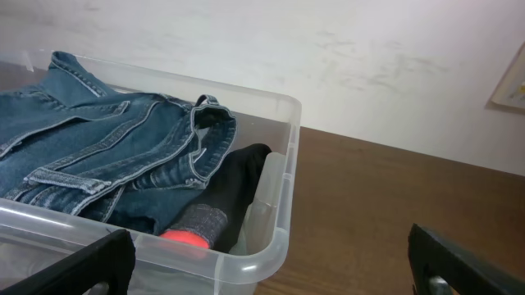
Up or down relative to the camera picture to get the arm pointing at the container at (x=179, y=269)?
down

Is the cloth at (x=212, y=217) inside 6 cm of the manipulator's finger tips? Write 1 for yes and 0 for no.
0

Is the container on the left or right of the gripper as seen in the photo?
left

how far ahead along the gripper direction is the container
2.0 cm

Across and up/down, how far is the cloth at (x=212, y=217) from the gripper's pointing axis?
3.9 cm left / 7.0 cm down

